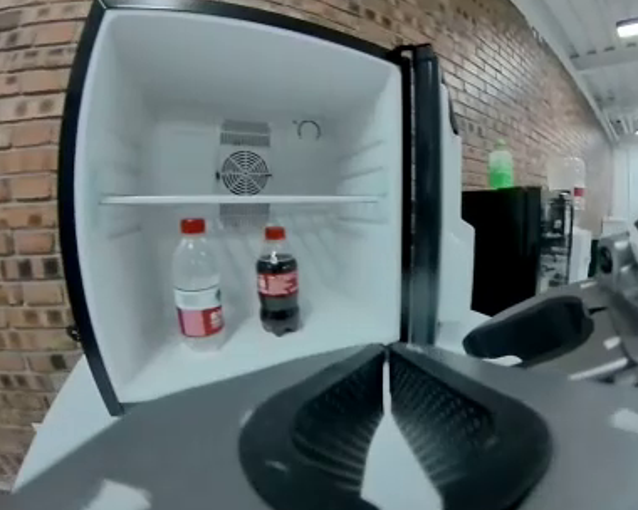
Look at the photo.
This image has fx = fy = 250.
Operator: Which of these is closer to the viewer: the point at (588, 338) or the red label located at (198, 321)?
Robot: The point at (588, 338).
Operator: Can you tell me whether the dark cola bottle located at (276, 286) or the point at (605, 252) is closer to the camera?
Robot: The point at (605, 252).
Operator: Guess how far the point at (360, 415) is from the lens. In centimeters, please.
Robot: 9.7 cm.
Operator: Which object has the greater depth, the point at (489, 78) or the point at (440, 301)?
Robot: The point at (489, 78).
Operator: I'd like to know which is nearer the camera: the point at (465, 66) or the point at (383, 42).
Robot: The point at (383, 42).
Operator: Please determine how far apart the point at (489, 78) and the point at (360, 415) are. In centimeters, please.
Robot: 147.0 cm.
Operator: Let me check the distance from the point at (383, 42) to the point at (588, 338). In centimeters, please.
Robot: 95.9 cm.
Operator: Please estimate how far the point at (465, 66) lies from the dark cola bottle located at (276, 286). In centimeters, please.
Robot: 120.9 cm.
